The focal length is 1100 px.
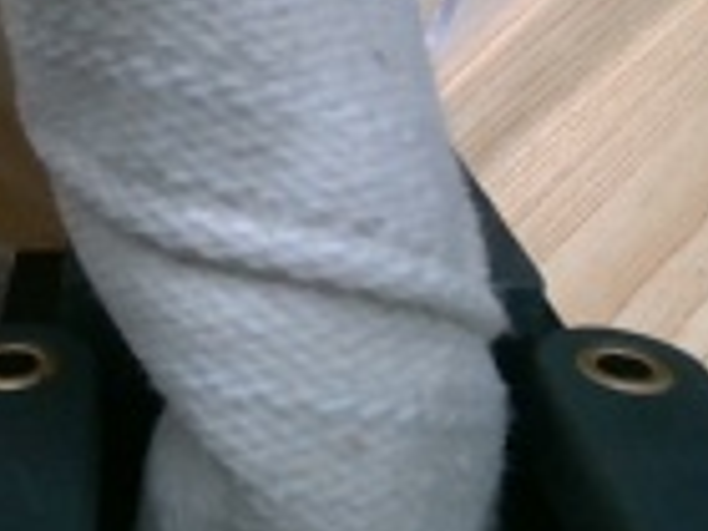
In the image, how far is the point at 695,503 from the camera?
0.069 meters

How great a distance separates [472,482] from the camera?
0.077 m

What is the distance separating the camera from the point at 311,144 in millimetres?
68

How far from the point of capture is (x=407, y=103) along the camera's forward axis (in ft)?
0.239

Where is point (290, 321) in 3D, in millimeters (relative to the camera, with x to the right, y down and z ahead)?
(-4, 3, 69)

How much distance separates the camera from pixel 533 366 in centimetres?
8.2

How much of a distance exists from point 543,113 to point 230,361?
22.0 cm

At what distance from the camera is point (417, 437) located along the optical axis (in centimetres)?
7.2

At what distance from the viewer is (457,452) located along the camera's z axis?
7.5cm

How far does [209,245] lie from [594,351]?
0.100 ft

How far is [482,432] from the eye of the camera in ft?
0.254

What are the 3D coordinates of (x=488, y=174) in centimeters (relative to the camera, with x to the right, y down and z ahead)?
(3.0, -2.2, 26.8)

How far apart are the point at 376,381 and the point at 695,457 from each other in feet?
0.064

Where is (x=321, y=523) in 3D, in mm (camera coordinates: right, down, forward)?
(-2, 16, 70)

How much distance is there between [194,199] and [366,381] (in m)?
0.015

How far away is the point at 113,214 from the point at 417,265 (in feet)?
0.063

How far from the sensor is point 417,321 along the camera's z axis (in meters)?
0.073
